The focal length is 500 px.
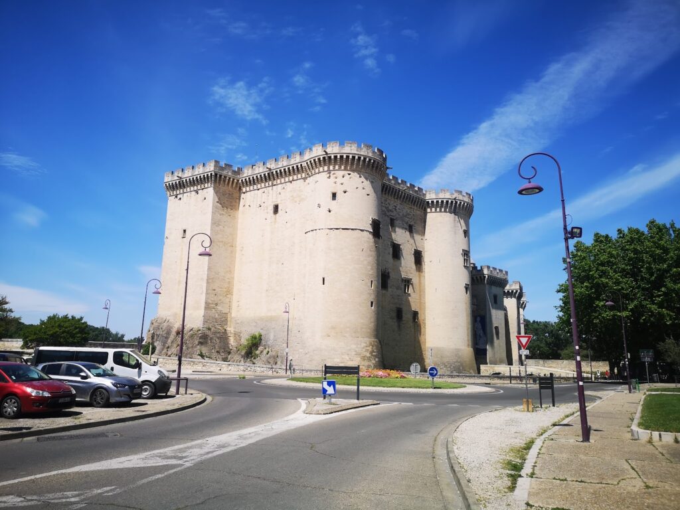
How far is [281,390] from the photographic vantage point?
84.1ft

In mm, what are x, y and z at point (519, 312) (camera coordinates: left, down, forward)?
(-27648, 8841, 76812)

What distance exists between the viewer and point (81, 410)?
14.9 metres

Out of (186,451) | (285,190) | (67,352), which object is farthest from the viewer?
(285,190)

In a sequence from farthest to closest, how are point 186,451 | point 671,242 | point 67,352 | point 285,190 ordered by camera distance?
point 285,190 → point 671,242 → point 67,352 → point 186,451

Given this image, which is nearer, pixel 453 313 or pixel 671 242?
pixel 671 242

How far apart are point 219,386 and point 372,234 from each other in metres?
24.0

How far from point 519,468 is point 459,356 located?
47.1 m

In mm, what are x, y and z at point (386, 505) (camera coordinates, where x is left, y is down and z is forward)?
(-576, 3119, 6227)

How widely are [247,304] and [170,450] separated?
42502 mm

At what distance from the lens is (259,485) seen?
690 centimetres

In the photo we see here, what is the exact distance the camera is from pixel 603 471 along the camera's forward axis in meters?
7.84

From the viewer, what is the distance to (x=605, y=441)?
10.9m

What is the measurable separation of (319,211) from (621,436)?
1465 inches

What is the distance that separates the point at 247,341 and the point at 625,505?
4536cm

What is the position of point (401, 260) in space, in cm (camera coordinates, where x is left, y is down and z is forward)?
(-665, 61, 5406)

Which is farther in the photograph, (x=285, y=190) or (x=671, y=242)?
(x=285, y=190)

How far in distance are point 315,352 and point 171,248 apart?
836 inches

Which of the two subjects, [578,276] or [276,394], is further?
[578,276]

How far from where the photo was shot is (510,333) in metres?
75.5

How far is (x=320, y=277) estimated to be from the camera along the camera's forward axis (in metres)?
45.2

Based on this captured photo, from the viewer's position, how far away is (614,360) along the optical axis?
51.9 metres

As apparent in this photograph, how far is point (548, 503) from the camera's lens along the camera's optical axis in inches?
241
